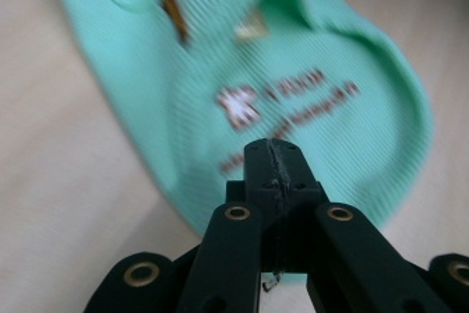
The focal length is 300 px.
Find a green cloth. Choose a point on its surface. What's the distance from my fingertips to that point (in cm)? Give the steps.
Where the fingertips would meet: pixel (268, 165), depth ~ 11.4 cm
Green cloth: pixel (313, 85), depth ~ 17.1 cm
Ahead = object depth - fingertip depth = 17.1 - 11.4 = 5.7 cm
Right of the fingertips ~ 3.0 cm
Down from the fingertips ~ -4.1 cm
Distance = sqrt(ahead**2 + right**2 + down**2) = sqrt(5.7**2 + 3.0**2 + (-4.1)**2) = 7.6 cm
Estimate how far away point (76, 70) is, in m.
0.149
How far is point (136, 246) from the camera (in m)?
0.124
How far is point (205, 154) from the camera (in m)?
0.145
